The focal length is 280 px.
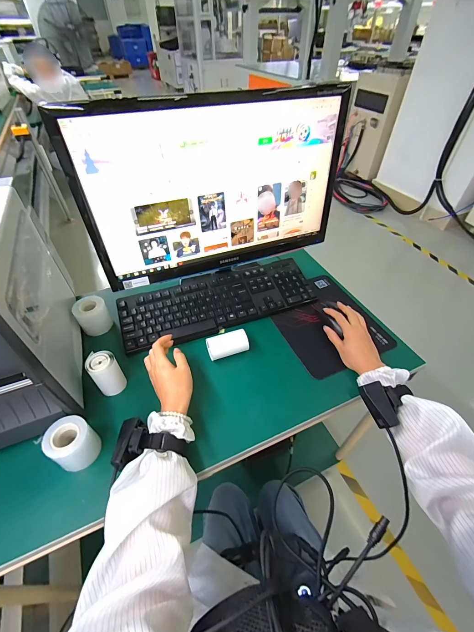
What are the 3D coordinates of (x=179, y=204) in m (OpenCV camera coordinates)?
(-0.107, -0.208, 0.530)

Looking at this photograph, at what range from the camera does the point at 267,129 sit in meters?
0.51

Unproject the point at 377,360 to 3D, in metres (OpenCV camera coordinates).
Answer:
(0.257, 0.081, 0.513)

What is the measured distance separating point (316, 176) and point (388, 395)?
0.45 meters

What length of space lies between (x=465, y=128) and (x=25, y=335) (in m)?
2.39

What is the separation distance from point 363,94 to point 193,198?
8.229ft

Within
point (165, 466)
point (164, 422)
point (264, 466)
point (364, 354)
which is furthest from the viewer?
point (264, 466)

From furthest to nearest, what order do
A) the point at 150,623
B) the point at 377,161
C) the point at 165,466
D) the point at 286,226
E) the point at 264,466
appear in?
the point at 377,161, the point at 264,466, the point at 286,226, the point at 165,466, the point at 150,623

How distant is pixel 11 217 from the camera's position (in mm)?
435

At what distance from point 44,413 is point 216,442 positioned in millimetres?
263

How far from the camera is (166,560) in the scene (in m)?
0.31

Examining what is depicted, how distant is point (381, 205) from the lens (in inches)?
88.54

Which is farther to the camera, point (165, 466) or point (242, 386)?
point (242, 386)

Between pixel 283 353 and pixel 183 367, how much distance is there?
210mm

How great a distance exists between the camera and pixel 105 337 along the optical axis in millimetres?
623

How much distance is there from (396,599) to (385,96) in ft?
9.25

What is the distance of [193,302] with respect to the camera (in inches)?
24.95

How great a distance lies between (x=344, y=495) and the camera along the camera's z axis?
39.27 inches

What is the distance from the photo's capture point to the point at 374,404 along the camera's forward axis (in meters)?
0.44

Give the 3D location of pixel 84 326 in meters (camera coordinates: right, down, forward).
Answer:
(-0.322, 0.022, 0.601)

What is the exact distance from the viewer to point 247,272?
2.241 feet

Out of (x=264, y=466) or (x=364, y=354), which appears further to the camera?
(x=264, y=466)
